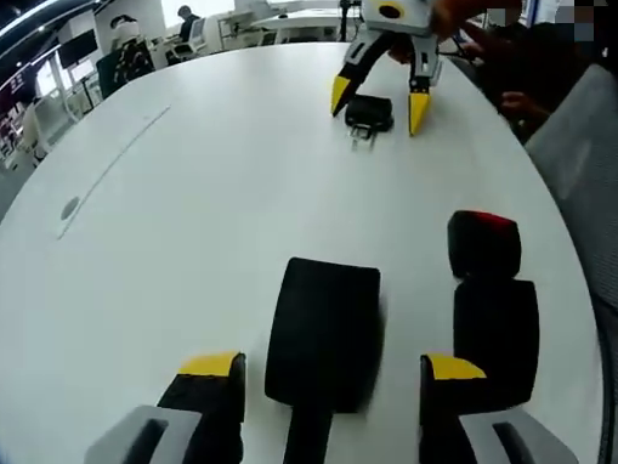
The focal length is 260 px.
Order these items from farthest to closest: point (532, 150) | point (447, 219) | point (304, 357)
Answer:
point (532, 150) → point (447, 219) → point (304, 357)

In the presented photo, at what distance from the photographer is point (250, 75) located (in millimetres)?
415

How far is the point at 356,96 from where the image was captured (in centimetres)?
25.6

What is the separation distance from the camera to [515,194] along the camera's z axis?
0.19 metres

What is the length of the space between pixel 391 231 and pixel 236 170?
15.0cm

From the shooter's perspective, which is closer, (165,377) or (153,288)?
(165,377)

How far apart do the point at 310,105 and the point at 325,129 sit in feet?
0.23

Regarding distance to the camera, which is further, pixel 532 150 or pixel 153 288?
pixel 532 150

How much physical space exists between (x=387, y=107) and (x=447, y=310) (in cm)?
21.1

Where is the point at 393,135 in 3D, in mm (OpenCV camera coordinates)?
(89, -103, 250)

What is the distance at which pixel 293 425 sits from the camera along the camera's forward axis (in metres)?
0.10

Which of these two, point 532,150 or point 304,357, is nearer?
point 304,357

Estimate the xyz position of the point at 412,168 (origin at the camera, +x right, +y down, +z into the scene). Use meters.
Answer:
(0.093, -0.058, 0.216)

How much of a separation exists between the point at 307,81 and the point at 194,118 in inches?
7.28

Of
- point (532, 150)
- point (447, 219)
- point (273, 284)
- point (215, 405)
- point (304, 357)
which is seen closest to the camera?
point (215, 405)

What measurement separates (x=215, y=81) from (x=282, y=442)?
54.3 centimetres

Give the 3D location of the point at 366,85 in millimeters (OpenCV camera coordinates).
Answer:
(84, -226, 344)

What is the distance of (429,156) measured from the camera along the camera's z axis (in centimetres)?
22.7

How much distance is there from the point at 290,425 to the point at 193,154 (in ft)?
0.87

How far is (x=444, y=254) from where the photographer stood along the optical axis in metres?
0.16

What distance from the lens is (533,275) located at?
0.459ft

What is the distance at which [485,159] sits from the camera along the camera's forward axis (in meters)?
0.22

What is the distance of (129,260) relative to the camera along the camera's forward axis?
17.7 cm
